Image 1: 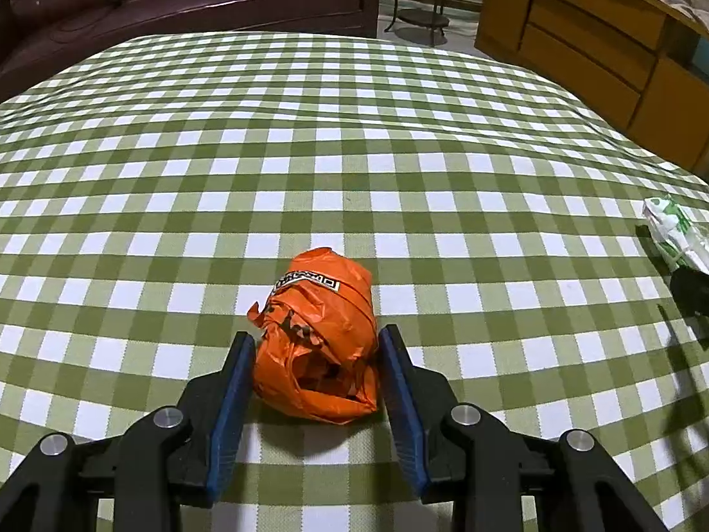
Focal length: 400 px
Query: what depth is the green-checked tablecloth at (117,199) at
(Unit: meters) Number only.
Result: 0.190
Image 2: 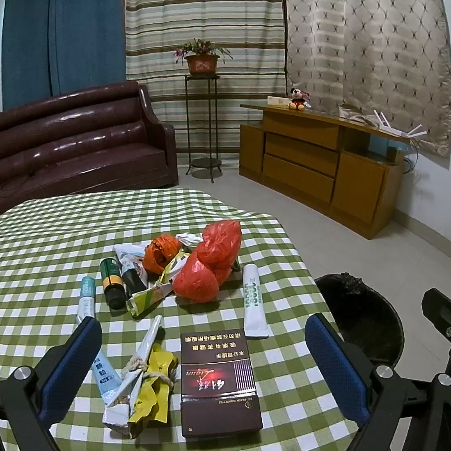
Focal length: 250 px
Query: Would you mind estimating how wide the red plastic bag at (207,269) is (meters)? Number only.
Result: 0.036
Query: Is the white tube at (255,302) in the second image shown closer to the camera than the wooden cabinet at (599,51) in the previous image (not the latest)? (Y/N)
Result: Y
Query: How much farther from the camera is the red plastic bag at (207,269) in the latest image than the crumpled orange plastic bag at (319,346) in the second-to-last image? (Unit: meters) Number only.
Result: 0.102
